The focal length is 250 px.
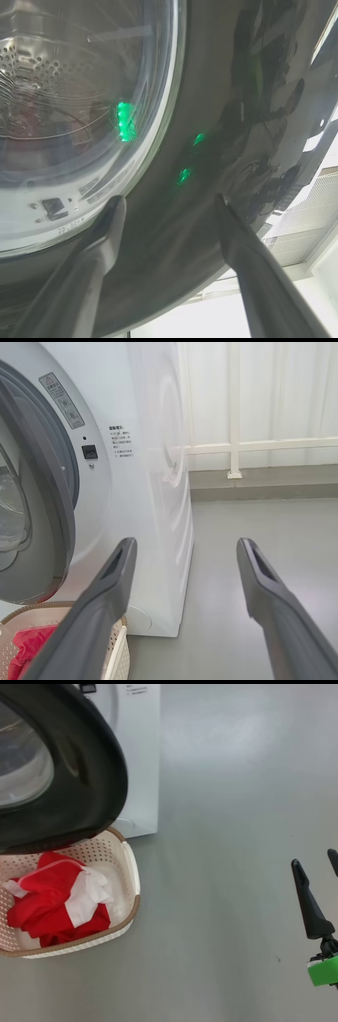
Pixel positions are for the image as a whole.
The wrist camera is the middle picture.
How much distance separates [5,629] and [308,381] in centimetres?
130.0

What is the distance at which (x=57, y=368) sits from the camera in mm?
332

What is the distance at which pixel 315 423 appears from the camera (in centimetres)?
108.6

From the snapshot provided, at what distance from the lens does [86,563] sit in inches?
19.24

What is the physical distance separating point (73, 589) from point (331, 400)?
3.939ft

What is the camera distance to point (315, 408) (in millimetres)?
1056

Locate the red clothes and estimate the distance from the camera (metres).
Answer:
(27, 648), 0.428 metres

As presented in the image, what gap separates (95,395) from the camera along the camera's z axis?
33.0cm

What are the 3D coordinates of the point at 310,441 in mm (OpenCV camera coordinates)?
(619, -307, 1077)

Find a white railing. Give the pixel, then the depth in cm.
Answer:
(313, 442), 107.8 cm

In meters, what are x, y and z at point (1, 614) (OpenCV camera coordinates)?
(-0.413, 0.253, 0.628)

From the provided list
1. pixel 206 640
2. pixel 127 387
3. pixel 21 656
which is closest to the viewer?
pixel 127 387

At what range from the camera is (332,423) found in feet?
3.525

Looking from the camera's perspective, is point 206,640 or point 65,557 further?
point 206,640

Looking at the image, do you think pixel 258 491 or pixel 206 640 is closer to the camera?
pixel 206 640

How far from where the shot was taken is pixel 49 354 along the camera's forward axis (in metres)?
0.320

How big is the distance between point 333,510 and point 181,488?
28.71 inches

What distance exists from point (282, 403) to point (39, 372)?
3.360ft

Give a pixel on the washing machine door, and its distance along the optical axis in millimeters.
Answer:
(49, 489), 279 millimeters

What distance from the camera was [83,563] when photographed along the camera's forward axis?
19.34 inches
